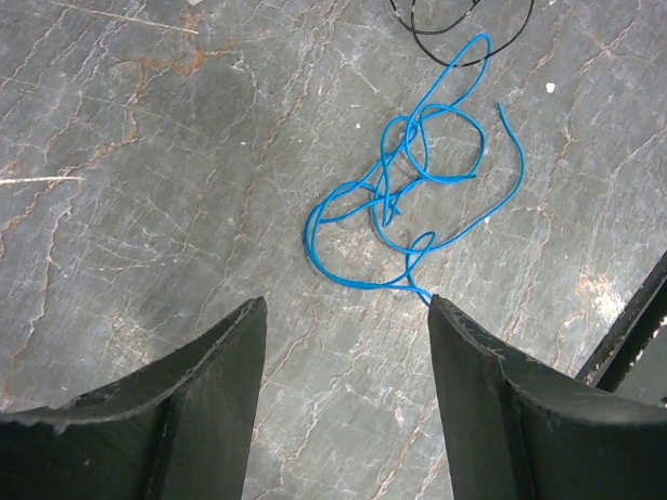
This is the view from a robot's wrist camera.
<question>which one is more distant pixel (x=458, y=316) or pixel (x=210, y=102)
Reply in plain English.</question>
<answer>Pixel (x=210, y=102) is further away.</answer>
<question>What's the camera depth reading for pixel (x=274, y=369)? Reply in plain English.</question>
<answer>Pixel (x=274, y=369) sits about 9.7 in away.</answer>
<question>Can you tell how far pixel (x=568, y=344) is from the camera? Reply in plain English.</question>
<answer>11.9 in.</answer>
<question>camera distance: pixel (x=386, y=78) less than pixel (x=247, y=383)? (Y/N)</question>
<answer>N.</answer>
<question>Find the distance between pixel (x=577, y=415) and pixel (x=247, y=383). Reply in plain English.</question>
<answer>About 3.3 in, straight-line.</answer>
<question>Determine whether pixel (x=577, y=415) is located at a distance greater than 0.97 in from the camera. (Y/N)</question>
<answer>Y.</answer>
<question>How far off is pixel (x=210, y=102) from pixel (x=568, y=344)? Reply in plain English.</question>
<answer>The distance is about 10.4 in.</answer>
